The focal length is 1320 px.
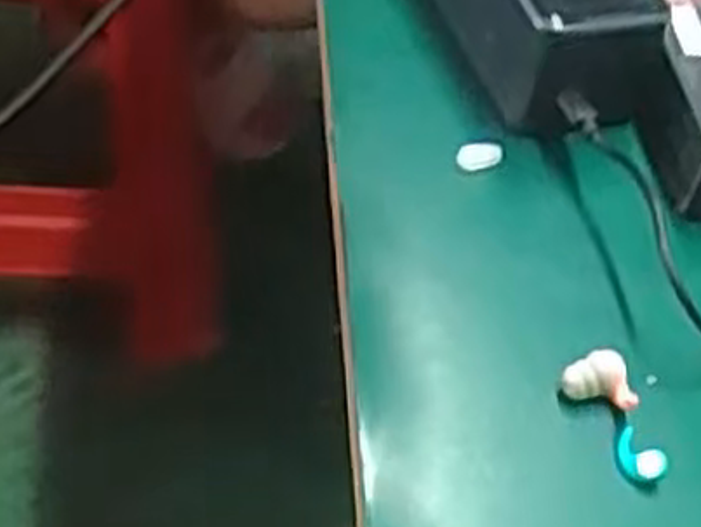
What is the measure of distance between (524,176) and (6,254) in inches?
31.76

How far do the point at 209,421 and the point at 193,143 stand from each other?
0.815 feet

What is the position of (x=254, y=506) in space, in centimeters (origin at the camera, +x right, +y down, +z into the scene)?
(-7.9, 20.2, 109.2)

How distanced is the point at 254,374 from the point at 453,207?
780 millimetres

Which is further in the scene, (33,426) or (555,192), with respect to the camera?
(33,426)

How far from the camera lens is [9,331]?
125.8 centimetres

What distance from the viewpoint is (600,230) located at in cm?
43.6

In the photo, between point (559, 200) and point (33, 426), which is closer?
point (559, 200)

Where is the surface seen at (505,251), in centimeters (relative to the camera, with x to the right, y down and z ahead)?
(5.1, -0.4, 43.5)

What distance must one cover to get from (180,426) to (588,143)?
810 mm

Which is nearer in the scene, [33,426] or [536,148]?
[536,148]

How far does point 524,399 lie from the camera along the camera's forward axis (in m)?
0.397

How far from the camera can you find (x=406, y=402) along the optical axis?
1.283 feet

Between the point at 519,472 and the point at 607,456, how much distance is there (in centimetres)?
2.8

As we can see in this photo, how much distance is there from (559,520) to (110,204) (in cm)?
86.8

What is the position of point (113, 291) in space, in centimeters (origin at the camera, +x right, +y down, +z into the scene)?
(-21.4, 2.6, 122.1)

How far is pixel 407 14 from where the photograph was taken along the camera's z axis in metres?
0.501

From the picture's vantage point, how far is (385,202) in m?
0.449

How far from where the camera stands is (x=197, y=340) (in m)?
1.235

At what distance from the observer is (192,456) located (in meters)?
1.173

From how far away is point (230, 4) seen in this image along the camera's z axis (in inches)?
42.11
